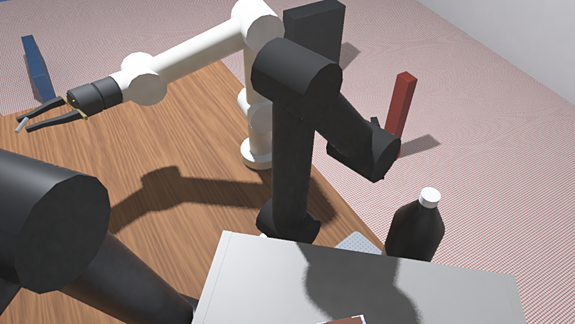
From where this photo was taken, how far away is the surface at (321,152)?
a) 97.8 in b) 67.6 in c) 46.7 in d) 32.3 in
a
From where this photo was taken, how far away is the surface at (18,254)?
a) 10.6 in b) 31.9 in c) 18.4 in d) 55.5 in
a
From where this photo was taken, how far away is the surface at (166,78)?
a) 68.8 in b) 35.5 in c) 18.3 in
b
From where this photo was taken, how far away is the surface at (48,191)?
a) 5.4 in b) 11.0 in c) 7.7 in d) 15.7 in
b
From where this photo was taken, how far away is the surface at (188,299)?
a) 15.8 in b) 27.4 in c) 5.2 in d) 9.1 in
b
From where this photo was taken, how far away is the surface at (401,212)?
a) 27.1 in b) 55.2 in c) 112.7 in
a
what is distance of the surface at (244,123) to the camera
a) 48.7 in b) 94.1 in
a
